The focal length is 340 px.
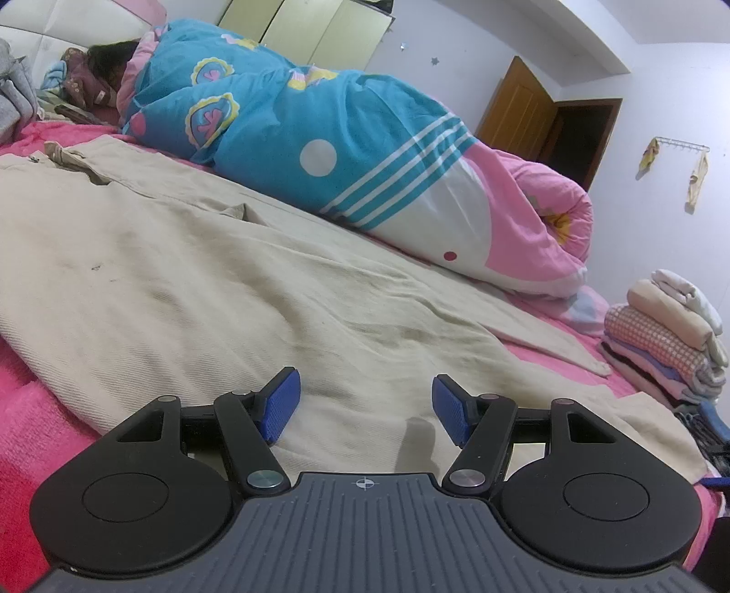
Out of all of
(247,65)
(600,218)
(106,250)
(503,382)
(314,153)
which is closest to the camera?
(106,250)

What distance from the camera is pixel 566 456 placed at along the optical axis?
0.205 ft

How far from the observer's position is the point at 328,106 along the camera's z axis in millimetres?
484

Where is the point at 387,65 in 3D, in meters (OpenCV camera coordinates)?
(0.160, -1.768, 2.144)

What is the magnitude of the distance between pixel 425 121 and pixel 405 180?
0.355ft

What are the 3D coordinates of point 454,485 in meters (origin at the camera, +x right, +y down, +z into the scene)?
(0.018, 0.038, 0.061)

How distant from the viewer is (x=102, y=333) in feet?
0.347

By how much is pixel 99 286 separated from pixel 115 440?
0.326 feet

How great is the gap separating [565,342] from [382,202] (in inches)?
15.59

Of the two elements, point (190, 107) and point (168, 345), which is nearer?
point (168, 345)

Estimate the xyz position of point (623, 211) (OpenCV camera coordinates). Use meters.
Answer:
(1.554, -0.531, 1.585)

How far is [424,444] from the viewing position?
142 mm

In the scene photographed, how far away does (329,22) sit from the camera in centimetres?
163.1

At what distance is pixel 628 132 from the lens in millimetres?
1586

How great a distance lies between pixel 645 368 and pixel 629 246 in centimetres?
141.2

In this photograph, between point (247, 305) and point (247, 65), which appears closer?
point (247, 305)

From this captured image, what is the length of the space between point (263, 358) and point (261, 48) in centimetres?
100.1

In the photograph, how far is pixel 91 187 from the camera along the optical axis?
0.213 m

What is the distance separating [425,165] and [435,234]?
0.367 feet

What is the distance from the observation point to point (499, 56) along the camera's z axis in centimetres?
214.7

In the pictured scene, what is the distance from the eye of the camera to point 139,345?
0.112 metres

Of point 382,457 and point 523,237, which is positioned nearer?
point 382,457

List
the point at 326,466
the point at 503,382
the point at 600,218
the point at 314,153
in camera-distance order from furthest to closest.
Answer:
1. the point at 600,218
2. the point at 314,153
3. the point at 503,382
4. the point at 326,466
